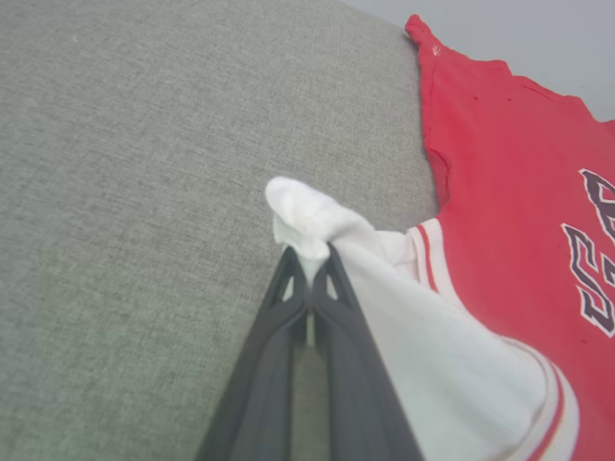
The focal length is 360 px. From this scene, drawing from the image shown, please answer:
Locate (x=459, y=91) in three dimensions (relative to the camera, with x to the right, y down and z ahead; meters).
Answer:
(0.126, -0.115, 0.286)

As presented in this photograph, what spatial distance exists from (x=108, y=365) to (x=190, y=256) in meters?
0.05

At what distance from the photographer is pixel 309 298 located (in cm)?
8.2

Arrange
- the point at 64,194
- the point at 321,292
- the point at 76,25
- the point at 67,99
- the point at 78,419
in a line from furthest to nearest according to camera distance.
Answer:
the point at 76,25, the point at 67,99, the point at 64,194, the point at 78,419, the point at 321,292

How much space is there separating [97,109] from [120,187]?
0.05 meters

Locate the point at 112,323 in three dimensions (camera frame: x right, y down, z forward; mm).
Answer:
(-68, 32, 126)

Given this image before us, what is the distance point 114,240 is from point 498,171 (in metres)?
0.22

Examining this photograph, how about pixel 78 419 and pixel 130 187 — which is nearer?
pixel 78 419

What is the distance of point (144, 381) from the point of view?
12.1 centimetres

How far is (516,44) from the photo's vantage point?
0.54 m

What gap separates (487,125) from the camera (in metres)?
0.26

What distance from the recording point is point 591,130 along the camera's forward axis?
336 millimetres

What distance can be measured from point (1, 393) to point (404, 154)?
210 mm

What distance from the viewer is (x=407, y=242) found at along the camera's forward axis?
16.4cm

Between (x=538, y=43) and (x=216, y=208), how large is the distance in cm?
61.6

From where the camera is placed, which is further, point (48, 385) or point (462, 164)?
point (462, 164)

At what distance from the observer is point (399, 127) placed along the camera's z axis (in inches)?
9.05

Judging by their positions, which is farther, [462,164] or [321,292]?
[462,164]

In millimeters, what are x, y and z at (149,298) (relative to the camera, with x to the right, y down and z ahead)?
(-58, 25, 133)

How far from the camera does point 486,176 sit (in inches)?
8.68

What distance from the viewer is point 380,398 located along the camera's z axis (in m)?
0.06

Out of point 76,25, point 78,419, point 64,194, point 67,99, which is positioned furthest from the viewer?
point 76,25

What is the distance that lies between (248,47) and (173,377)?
0.675 feet
